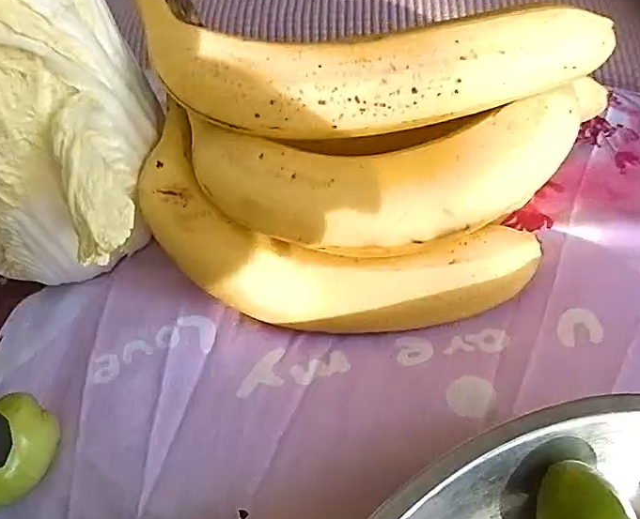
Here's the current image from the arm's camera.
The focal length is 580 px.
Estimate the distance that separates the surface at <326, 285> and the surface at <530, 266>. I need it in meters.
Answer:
0.089 m
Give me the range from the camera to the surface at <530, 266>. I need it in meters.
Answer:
0.238 m
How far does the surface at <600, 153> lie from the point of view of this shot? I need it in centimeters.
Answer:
29.6 cm
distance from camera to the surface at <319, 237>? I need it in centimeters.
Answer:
21.2 cm
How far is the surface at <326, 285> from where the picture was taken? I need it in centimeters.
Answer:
22.8 cm
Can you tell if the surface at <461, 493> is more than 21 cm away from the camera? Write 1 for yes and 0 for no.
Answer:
0
